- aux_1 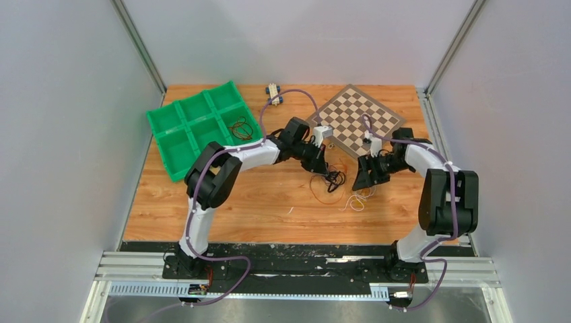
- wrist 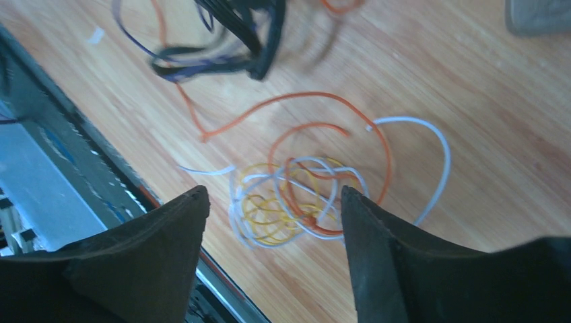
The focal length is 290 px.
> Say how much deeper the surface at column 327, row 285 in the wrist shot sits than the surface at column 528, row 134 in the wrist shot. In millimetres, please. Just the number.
98
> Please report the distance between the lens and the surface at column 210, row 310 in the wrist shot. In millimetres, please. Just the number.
326
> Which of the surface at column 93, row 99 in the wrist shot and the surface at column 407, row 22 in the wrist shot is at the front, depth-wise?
surface at column 407, row 22 in the wrist shot
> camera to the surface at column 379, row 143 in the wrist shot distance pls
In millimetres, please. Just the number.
155
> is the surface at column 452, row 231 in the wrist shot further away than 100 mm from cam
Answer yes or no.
Yes
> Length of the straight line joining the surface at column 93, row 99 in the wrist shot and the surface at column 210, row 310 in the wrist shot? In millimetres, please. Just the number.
269
